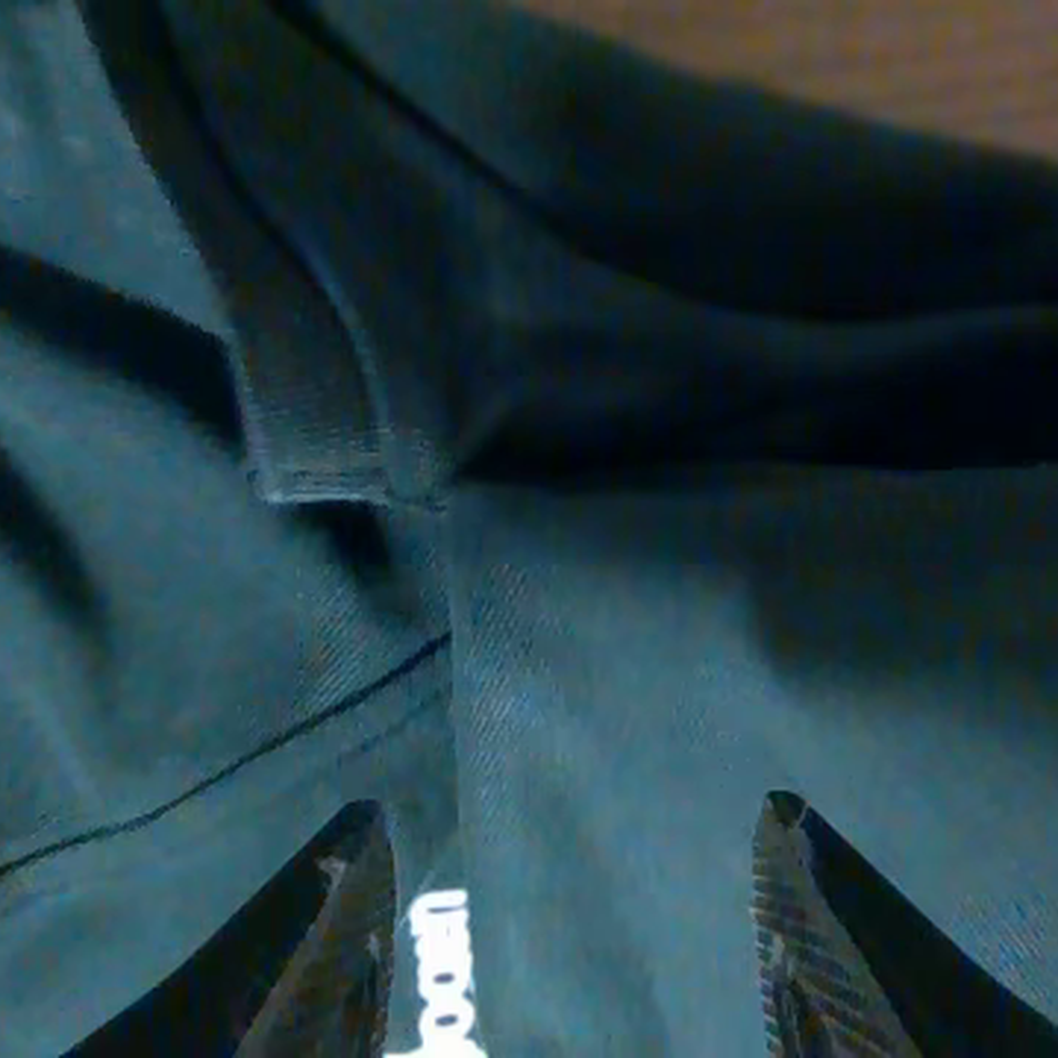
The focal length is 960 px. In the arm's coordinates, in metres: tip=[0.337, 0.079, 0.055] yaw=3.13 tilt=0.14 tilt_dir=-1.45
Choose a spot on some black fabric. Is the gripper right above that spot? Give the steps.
Black fabric: at (186, 298)
Spot straight below the gripper: (573, 689)
Error right in the picture ≈ -0.052 m
Error up in the picture ≈ 0.053 m
Picture right, in the arm's axes = (cos(yaw), sin(yaw)) = (cos(3.13), sin(3.13)) = (-1.000, 0.012)
Picture up, in the arm's axes = (-sin(yaw), cos(yaw)) = (-0.012, -1.000)
Move = error right * picture right + error up * picture up = -0.052 * (-1.000, 0.012) + 0.053 * (-0.012, -1.000) = (0.051, -0.054) m
Target = tip + move = (0.337, 0.079) + (0.051, -0.054) = (0.388, 0.025) m
Length of the move = sqrt(0.051^2 + (-0.054)^2) = 0.074 m
Lined up (within 0.02 m)? 0.074 >= 0.02, so no
